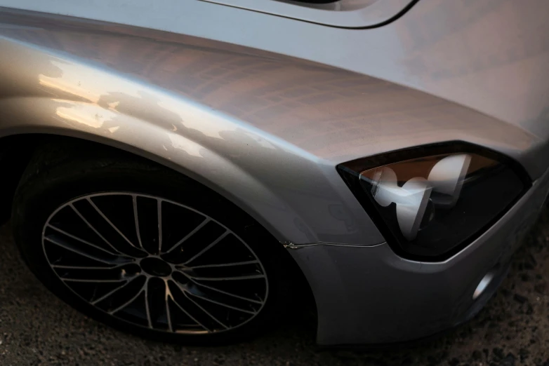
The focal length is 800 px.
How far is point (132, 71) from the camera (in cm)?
151.7
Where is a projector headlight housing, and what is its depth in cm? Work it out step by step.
Location: (435, 195)
Endpoints: (359, 200), (531, 184)
Apparent span = √((531 − 359)² + (200 − 184)²) = 173 px
Actual span ≈ 33.2 cm
Depth = focal length × actual span ÷ apparent span = 800 × 33.2 ÷ 173 = 153.5 cm
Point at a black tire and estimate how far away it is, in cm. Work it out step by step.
Location: (136, 177)
Endpoints: (22, 177), (286, 291)
Apparent span = √((286 − 22)² + (291 − 177)²) = 288 px
Actual span ≈ 58.6 cm
Depth = focal length × actual span ÷ apparent span = 800 × 58.6 ÷ 288 = 162.8 cm
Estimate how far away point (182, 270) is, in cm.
176.6
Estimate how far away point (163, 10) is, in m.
1.624
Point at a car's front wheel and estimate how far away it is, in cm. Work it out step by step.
Location: (145, 247)
Endpoints: (19, 191), (276, 306)
Apparent span = √((276 − 19)² + (306 − 191)²) = 282 px
Actual span ≈ 61.3 cm
Depth = focal length × actual span ÷ apparent span = 800 × 61.3 ÷ 282 = 173.9 cm
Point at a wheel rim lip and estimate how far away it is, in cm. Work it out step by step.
Location: (172, 266)
Endpoints: (48, 218), (265, 304)
Apparent span = √((265 − 48)² + (304 − 218)²) = 233 px
Actual span ≈ 51.2 cm
Depth = focal length × actual span ÷ apparent span = 800 × 51.2 ÷ 233 = 175.8 cm
